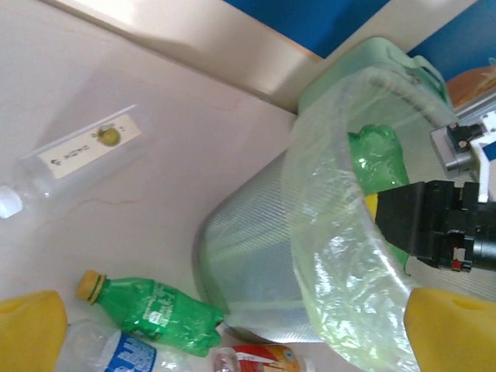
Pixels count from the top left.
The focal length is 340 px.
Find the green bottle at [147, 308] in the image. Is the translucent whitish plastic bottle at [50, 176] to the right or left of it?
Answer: left
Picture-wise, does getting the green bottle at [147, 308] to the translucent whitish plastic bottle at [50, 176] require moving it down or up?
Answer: up
